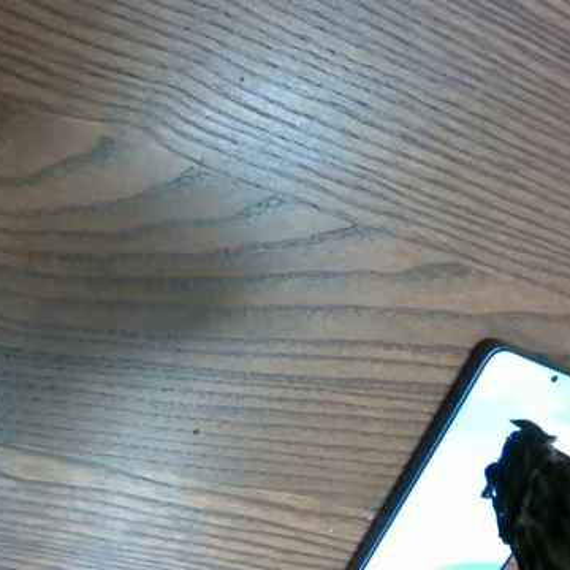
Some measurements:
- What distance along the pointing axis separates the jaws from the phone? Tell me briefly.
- 0.095m ahead.
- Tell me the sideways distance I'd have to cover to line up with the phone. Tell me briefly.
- Something like 0.101m to the right.
